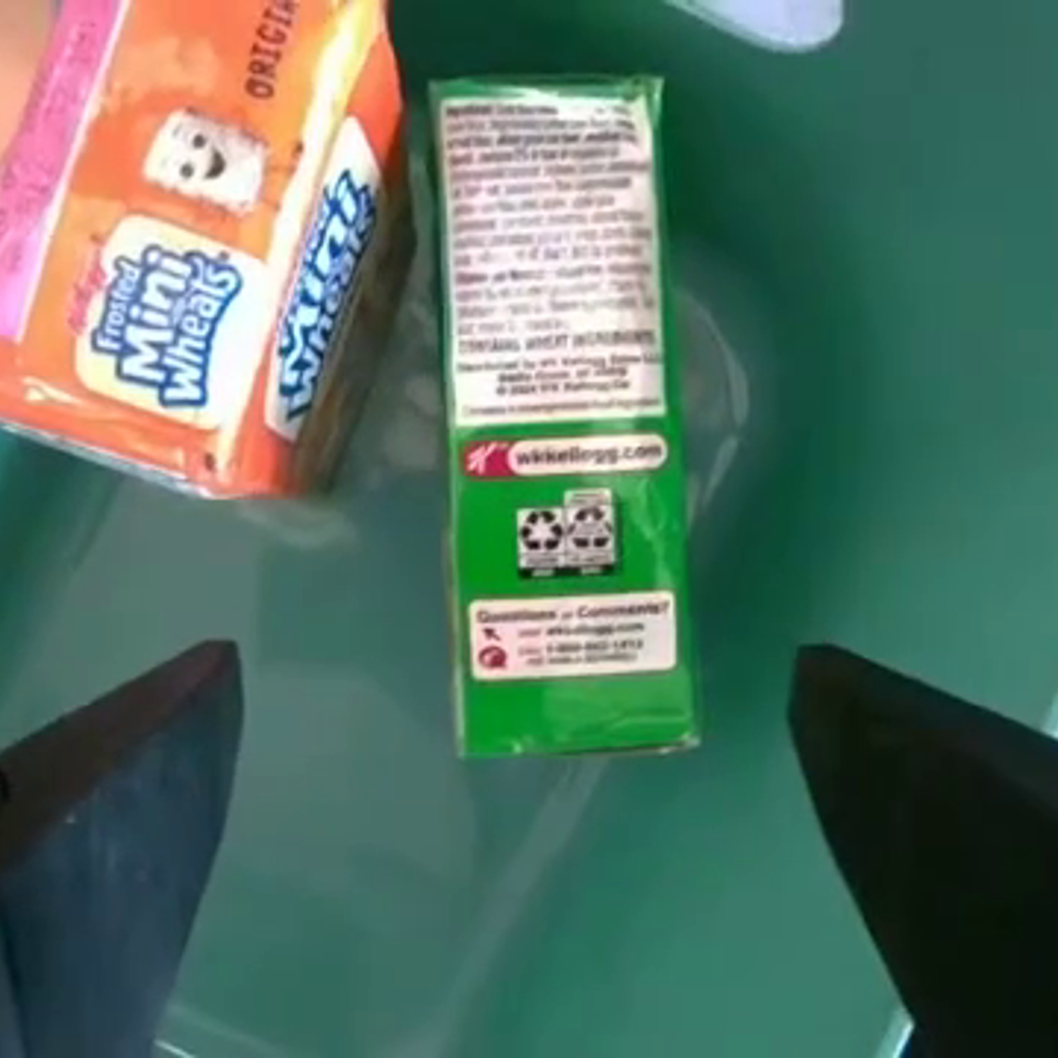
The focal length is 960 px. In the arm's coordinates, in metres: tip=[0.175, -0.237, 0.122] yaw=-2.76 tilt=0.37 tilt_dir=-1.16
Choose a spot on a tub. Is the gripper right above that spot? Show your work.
Tub: pixel (1030, 383)
Where the gripper would land: (500, 632)
Offset right in the image: about 0.081 m
Offset up in the image: about 0.042 m
Image right, in the arm's axes = (cos(yaw), sin(yaw)) = (cos(-2.76), sin(-2.76)) = (-0.928, -0.372)
Image up, in the arm's axes = (-sin(yaw), cos(yaw)) = (0.372, -0.928)
Move = offset right * image right + offset up * image up = 0.081 * (-0.928, -0.372) + 0.042 * (0.372, -0.928) = (-0.060, -0.069) m
New position = tip + move = (0.175, -0.237) + (-0.060, -0.069) = (0.115, -0.306) m
Distance to move = sqrt((-0.060)^2 + (-0.069)^2) = 0.091 m
Lined up (within 0.02 m)? 0.091 >= 0.02, so no
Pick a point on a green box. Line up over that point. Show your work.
Green box: pixel (565, 412)
Where the gripper would land: (500, 632)
Offset right in the image: about 0.011 m
Offset up in the image: about 0.038 m
Image right, in the arm's axes = (cos(yaw), sin(yaw)) = (cos(-2.76), sin(-2.76)) = (-0.928, -0.372)
Image up, in the arm's axes = (-sin(yaw), cos(yaw)) = (0.372, -0.928)
Move = offset right * image right + offset up * image up = 0.011 * (-0.928, -0.372) + 0.038 * (0.372, -0.928) = (0.004, -0.039) m
New position = tip + move = (0.175, -0.237) + (0.004, -0.039) = (0.179, -0.276) m
Distance to move = sqrt(0.004^2 + (-0.039)^2) = 0.039 m
Lined up already (within 0.02 m)? 0.039 >= 0.02, so no
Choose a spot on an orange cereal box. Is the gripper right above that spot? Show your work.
Orange cereal box: pixel (163, 251)
Where the gripper would land: (500, 632)
Offset right in the image: about -0.045 m
Offset up in the image: about 0.051 m
Image right, in the arm's axes = (cos(yaw), sin(yaw)) = (cos(-2.76), sin(-2.76)) = (-0.928, -0.372)
Image up, in the arm's axes = (-sin(yaw), cos(yaw)) = (0.372, -0.928)
Move = offset right * image right + offset up * image up = -0.045 * (-0.928, -0.372) + 0.051 * (0.372, -0.928) = (0.061, -0.031) m
New position = tip + move = (0.175, -0.237) + (0.061, -0.031) = (0.236, -0.268) m
Distance to move = sqrt(0.061^2 + (-0.031)^2) = 0.068 m
Lined up (within 0.02 m)? 0.068 >= 0.02, so no
